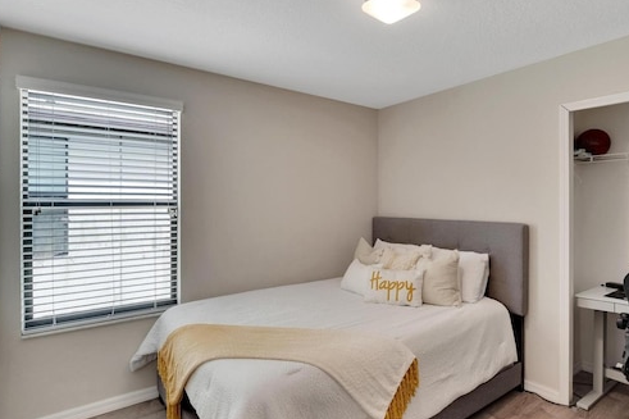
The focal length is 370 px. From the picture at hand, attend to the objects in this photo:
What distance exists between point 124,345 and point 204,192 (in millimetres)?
1237

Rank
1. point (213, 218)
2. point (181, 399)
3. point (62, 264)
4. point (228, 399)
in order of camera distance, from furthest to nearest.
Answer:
point (213, 218) > point (62, 264) > point (181, 399) > point (228, 399)

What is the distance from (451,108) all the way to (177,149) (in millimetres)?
2392

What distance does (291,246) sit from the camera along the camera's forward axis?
3.55m

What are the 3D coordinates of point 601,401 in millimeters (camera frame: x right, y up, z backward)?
(2077, -1389, -2476)

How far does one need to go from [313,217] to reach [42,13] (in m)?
2.41

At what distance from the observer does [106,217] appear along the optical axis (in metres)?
2.73

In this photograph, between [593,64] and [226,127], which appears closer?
[593,64]

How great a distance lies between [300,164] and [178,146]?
3.63 ft

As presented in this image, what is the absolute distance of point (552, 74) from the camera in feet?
8.31

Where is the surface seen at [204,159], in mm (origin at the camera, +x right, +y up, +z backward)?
(-877, 408, -3081)

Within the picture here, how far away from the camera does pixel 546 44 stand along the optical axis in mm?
2322

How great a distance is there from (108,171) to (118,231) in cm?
43

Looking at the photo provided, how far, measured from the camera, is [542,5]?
6.14ft

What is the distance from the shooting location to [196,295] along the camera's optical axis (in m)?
3.05

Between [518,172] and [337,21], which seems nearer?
[337,21]

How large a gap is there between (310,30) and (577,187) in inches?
101

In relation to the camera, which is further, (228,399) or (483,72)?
(483,72)

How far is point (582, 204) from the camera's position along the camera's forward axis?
116 inches

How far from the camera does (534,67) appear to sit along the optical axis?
2.64m

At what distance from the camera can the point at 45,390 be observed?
258 centimetres

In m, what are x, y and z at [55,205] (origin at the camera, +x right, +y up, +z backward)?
(-1.68, 0.03, -2.59)

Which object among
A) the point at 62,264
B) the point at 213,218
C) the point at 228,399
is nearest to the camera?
the point at 228,399
